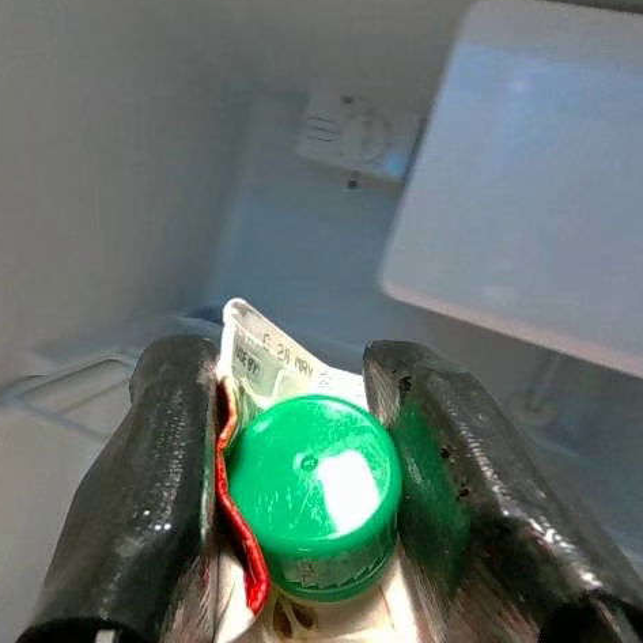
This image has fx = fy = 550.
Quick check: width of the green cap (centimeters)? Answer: 2.3 centimetres
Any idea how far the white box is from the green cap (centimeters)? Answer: 14.4 centimetres
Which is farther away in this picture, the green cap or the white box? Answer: the white box
